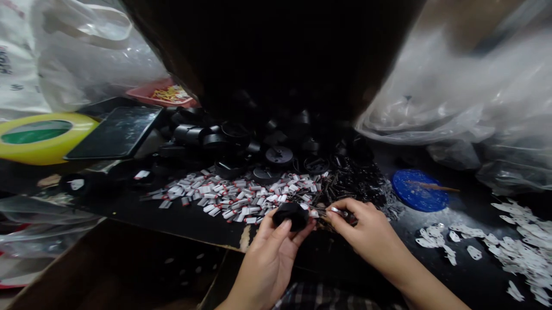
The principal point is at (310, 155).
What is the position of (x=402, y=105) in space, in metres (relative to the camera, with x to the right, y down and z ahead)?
(0.216, -0.157, 0.327)

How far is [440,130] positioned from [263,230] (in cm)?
41.7

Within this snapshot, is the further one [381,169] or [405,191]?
[381,169]

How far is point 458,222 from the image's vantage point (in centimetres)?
28.8

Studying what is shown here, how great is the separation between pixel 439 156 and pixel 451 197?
0.15 meters

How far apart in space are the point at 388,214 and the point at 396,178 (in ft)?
0.38

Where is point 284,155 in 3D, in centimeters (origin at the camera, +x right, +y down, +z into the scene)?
(-4.8, 0.2, 25.1)

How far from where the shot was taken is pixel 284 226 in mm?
188

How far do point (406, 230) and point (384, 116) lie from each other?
1.058 ft

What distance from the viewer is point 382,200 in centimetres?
28.3

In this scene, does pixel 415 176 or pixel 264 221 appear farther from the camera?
pixel 415 176

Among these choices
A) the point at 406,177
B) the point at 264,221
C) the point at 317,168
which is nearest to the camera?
the point at 264,221

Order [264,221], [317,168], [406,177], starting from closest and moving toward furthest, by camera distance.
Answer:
[264,221]
[317,168]
[406,177]

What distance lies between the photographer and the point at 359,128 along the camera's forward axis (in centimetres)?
35.1

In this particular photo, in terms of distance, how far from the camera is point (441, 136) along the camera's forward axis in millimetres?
310

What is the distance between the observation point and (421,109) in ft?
1.07

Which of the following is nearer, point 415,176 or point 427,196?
point 427,196

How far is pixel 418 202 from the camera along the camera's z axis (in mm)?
298

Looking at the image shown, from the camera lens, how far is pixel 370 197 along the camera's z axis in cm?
28.1

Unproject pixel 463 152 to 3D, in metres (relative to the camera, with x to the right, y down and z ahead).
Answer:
(0.385, -0.006, 0.350)

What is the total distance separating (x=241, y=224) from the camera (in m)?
0.23

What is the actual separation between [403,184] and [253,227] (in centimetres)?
32.6

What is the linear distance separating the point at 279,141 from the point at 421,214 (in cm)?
35.8
